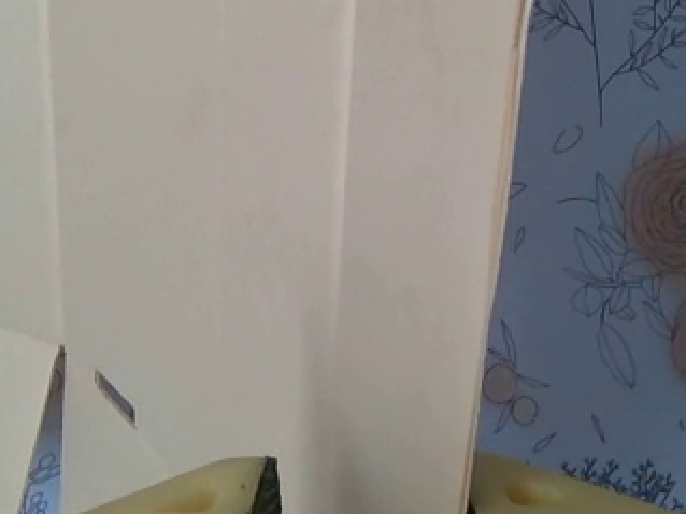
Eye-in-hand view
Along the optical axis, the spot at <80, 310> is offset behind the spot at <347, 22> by 10 cm.
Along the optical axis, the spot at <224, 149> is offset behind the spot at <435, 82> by 5 cm.
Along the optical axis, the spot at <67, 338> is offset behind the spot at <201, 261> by 6 cm.
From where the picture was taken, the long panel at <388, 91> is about 8 cm away.
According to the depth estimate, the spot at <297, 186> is 10 cm from the camera.
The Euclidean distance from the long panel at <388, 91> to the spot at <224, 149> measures 5 cm.
